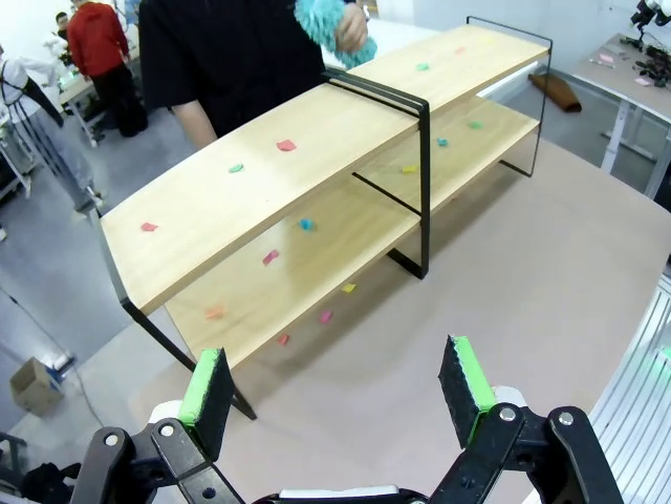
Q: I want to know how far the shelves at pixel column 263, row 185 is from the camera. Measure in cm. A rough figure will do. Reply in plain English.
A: From the lens, the shelves at pixel column 263, row 185 is about 41 cm away.
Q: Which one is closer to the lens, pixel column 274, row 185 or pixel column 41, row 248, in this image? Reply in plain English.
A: Comparing how far pixel column 274, row 185 and pixel column 41, row 248 are from the camera, the nearer is pixel column 274, row 185.
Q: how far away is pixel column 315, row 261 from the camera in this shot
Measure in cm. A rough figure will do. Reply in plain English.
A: Along the camera's viewing axis, pixel column 315, row 261 is 57 cm out.
